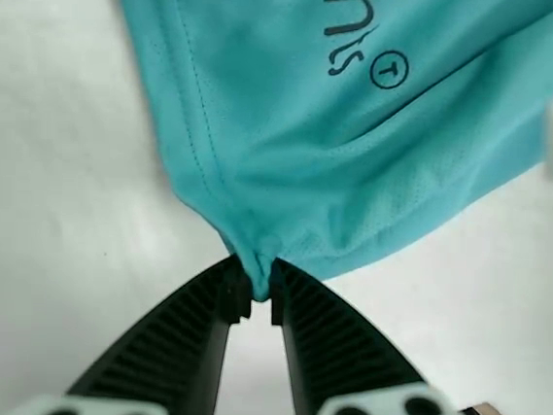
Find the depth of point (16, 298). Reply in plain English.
Somewhere near 182 mm.
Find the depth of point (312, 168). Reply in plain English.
Somewhere near 151 mm.
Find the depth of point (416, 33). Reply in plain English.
Somewhere near 136 mm.
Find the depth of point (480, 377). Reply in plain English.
Somewhere near 205 mm.
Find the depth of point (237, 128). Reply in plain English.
Somewhere near 145 mm.
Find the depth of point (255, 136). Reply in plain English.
Somewhere near 145 mm.
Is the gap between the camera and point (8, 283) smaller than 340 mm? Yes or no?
yes
